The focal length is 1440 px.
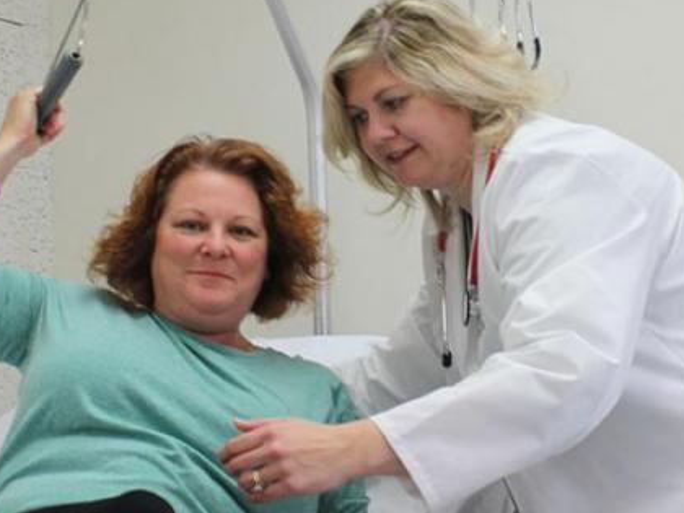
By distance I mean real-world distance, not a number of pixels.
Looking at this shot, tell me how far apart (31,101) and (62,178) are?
56.8 inches

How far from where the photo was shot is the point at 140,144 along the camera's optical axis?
129 inches

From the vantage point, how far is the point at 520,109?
186 centimetres

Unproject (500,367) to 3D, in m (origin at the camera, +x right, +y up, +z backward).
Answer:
(0.17, -0.12, -1.56)

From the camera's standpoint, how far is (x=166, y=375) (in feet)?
5.94

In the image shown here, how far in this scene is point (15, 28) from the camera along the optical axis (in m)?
3.28

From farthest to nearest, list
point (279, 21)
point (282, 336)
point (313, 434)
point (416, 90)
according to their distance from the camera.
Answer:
1. point (282, 336)
2. point (279, 21)
3. point (416, 90)
4. point (313, 434)

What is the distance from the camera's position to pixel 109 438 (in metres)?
1.75

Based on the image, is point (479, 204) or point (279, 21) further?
point (279, 21)

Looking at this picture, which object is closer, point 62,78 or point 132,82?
point 62,78

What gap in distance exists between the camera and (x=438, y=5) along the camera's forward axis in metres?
1.89

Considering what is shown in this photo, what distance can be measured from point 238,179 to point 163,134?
128cm

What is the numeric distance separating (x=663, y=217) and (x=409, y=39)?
0.40 meters

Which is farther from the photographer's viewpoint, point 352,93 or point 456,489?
point 352,93

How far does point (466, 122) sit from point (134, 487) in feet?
2.06

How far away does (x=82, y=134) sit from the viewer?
3.34 meters

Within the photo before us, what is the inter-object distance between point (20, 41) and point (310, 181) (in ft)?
2.82

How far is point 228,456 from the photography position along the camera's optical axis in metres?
1.58

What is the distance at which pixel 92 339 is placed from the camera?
5.94 ft

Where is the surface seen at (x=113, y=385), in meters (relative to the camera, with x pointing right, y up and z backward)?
(-0.28, -0.16, -1.77)

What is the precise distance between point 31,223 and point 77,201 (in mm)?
116

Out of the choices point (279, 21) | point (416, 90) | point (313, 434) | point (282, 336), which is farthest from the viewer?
point (282, 336)

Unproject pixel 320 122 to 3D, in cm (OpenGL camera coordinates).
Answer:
(-4, 27, -288)
